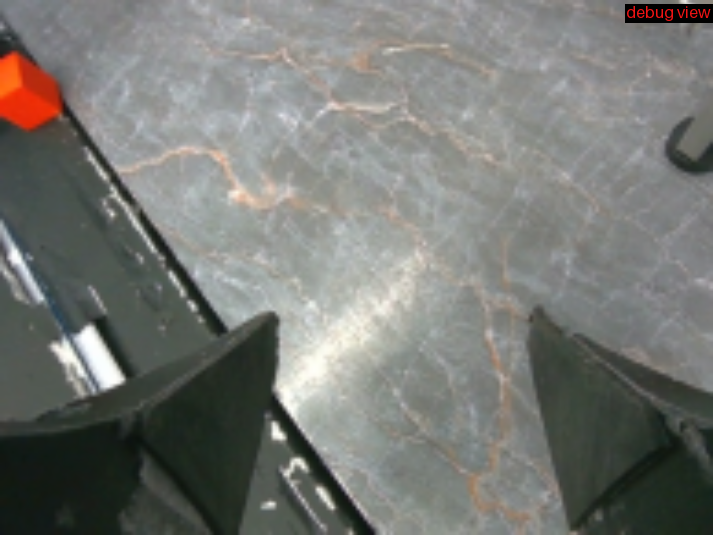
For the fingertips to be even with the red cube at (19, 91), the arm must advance 15.5 cm.
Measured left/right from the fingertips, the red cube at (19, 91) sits 20.8 cm left.
